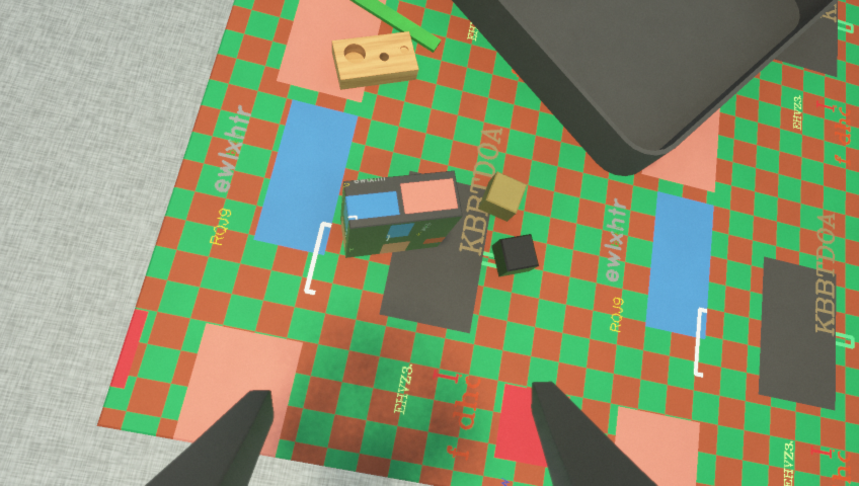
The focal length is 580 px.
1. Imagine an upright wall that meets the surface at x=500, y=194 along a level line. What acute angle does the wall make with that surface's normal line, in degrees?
0°
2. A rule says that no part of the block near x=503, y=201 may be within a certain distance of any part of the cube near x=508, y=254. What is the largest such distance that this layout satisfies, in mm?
21 mm
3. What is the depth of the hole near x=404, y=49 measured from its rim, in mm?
3 mm
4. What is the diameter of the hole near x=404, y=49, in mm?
8 mm
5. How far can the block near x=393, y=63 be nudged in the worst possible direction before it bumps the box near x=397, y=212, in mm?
128 mm
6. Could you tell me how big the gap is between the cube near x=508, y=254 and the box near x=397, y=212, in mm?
52 mm
